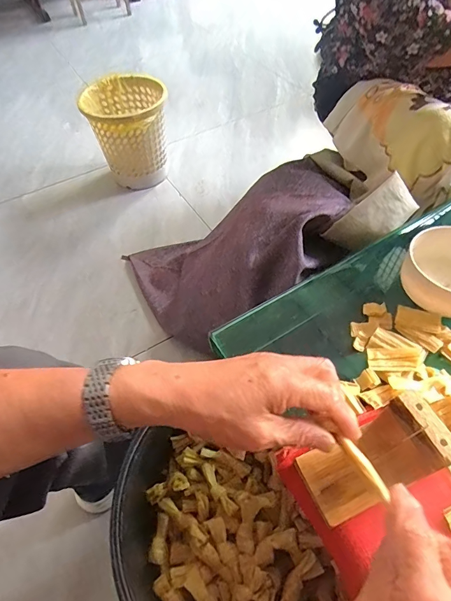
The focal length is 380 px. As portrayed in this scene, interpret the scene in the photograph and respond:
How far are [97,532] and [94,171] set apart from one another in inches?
44.47

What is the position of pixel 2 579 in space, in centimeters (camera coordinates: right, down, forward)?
(-40.6, 50.6, 68.2)

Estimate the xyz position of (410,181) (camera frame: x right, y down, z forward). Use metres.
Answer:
(0.344, -0.221, 0.697)

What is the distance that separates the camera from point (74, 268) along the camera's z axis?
3.483ft

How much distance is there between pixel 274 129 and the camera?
1592 millimetres

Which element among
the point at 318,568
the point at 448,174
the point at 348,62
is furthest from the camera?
the point at 348,62

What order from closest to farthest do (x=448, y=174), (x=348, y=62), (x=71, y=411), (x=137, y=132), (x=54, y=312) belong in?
(x=71, y=411) → (x=448, y=174) → (x=348, y=62) → (x=54, y=312) → (x=137, y=132)

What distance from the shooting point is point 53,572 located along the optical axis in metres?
0.685

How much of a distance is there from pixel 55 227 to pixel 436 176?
101.5 cm

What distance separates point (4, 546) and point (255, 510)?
0.558 m

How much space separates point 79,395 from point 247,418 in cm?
11.9

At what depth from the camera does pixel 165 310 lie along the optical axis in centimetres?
97.7

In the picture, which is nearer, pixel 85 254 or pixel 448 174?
pixel 448 174

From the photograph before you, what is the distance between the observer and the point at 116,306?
3.310 ft

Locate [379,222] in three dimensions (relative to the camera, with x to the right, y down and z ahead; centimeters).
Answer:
(24.2, -12.3, 59.2)

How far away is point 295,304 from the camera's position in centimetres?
50.7

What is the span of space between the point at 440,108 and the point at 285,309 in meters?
0.472

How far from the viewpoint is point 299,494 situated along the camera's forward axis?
35.1 cm

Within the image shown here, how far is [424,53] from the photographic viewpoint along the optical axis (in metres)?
0.660

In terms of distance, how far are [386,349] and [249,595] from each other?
0.300m

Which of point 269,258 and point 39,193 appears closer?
point 269,258

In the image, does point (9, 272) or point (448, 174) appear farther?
point (9, 272)

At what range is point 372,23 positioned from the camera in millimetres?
678
